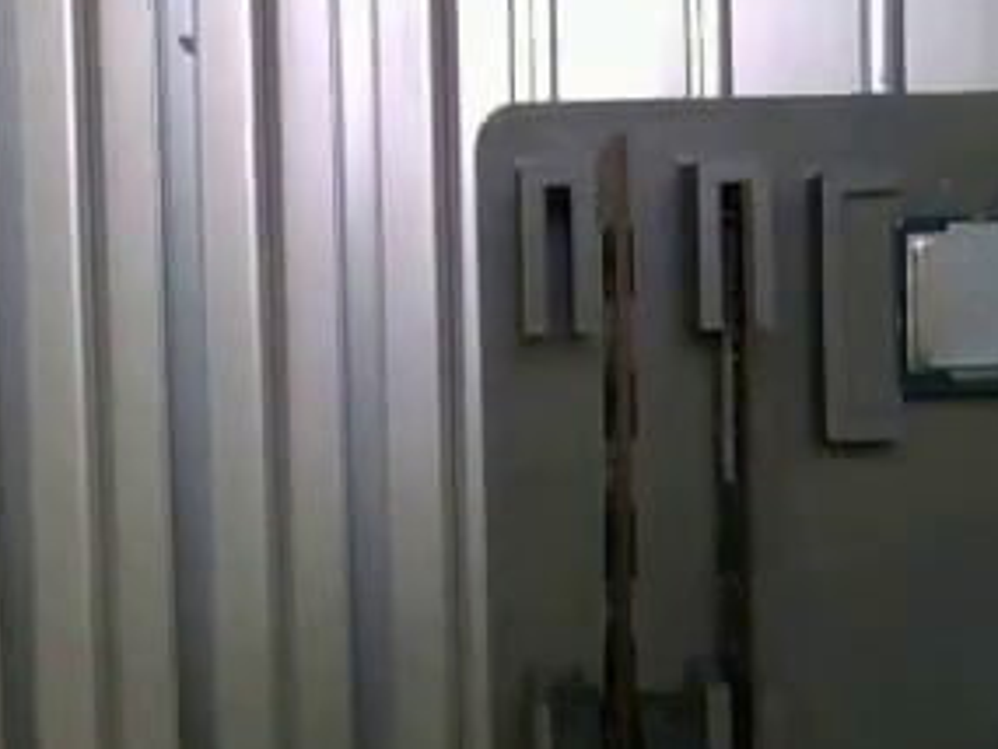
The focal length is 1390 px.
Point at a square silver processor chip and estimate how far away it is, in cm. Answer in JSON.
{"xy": [978, 274], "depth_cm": 29.1}
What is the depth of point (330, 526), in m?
0.309
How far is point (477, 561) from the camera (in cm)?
31.0
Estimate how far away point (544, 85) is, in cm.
30.6
